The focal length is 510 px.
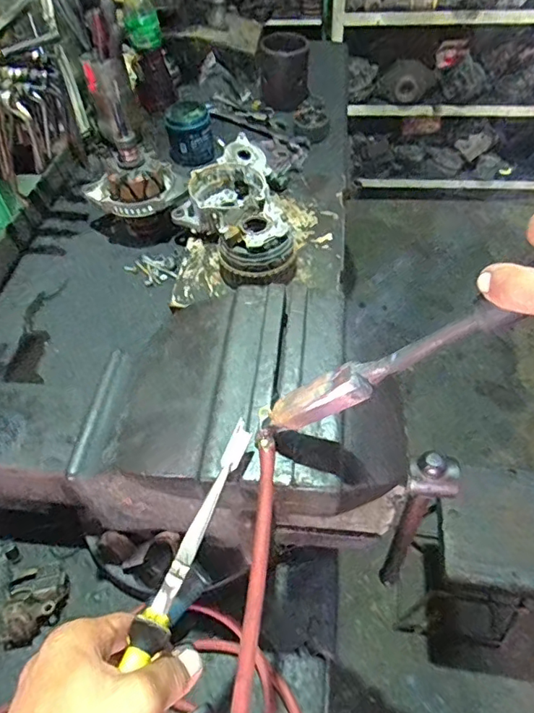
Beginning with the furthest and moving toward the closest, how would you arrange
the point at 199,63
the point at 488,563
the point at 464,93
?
the point at 464,93 > the point at 199,63 > the point at 488,563

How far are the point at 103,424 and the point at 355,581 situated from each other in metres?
1.101

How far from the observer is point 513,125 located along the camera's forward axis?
2.333 metres

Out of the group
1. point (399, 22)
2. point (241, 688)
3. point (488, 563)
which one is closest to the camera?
point (241, 688)

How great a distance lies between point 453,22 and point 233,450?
7.152 ft

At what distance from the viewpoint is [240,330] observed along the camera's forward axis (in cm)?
44.6

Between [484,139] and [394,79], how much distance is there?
0.566 metres

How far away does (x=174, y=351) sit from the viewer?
1.517 feet

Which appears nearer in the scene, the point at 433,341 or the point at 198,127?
the point at 433,341

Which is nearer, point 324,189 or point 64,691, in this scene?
point 64,691

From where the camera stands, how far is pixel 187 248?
2.974 ft

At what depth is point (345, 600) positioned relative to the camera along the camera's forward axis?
1.335 meters

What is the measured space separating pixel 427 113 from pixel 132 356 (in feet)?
6.822

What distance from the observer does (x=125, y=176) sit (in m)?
0.855

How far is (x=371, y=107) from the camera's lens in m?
2.168

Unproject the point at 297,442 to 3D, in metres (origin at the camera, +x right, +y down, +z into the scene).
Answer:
(0.022, 0.063, 0.373)

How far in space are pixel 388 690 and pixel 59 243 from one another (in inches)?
49.43

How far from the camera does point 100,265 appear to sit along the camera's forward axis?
35.97 inches

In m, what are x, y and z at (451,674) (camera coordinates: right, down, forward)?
(0.449, 0.774, 1.255)

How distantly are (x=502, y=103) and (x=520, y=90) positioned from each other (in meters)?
0.077

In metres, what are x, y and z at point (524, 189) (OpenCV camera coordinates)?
(1.159, -0.752, 2.301)

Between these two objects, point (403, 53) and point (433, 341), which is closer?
point (433, 341)

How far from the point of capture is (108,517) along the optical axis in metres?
0.524
